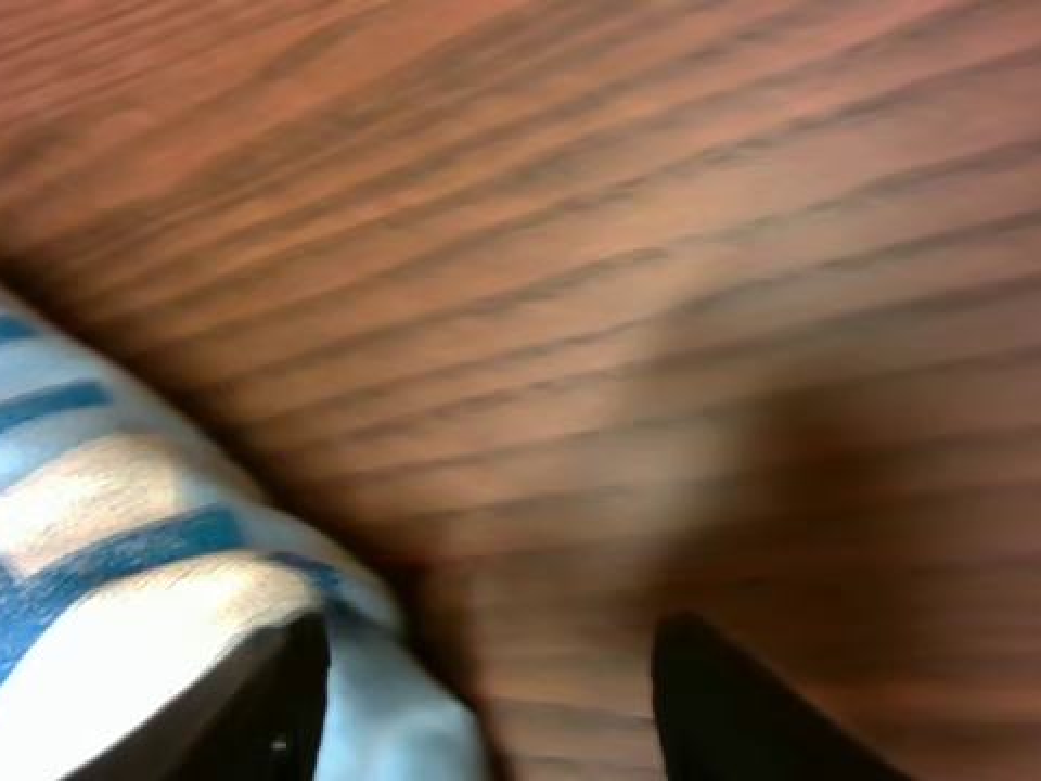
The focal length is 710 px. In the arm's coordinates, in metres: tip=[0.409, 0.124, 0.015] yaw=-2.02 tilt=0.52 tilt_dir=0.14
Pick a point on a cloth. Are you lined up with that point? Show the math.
Cloth: pixel (48, 554)
Spot straight below the gripper: (528, 599)
Error right in the image ≈ -0.065 m
Error up in the image ≈ 0.010 m
Image right, in the arm's axes = (cos(yaw), sin(yaw)) = (cos(-2.02), sin(-2.02)) = (-0.434, -0.901)
Image up, in the arm's axes = (-sin(yaw), cos(yaw)) = (0.901, -0.434)
Move = error right * image right + error up * image up = -0.065 * (-0.434, -0.901) + 0.010 * (0.901, -0.434) = (0.037, 0.054) m
Goal = tip + move = (0.409, 0.124) + (0.037, 0.054) = (0.446, 0.178) m
Length of the move = sqrt(0.037^2 + 0.054^2) = 0.065 m
Lined up (within 0.02 m)? 0.065 >= 0.02, so no
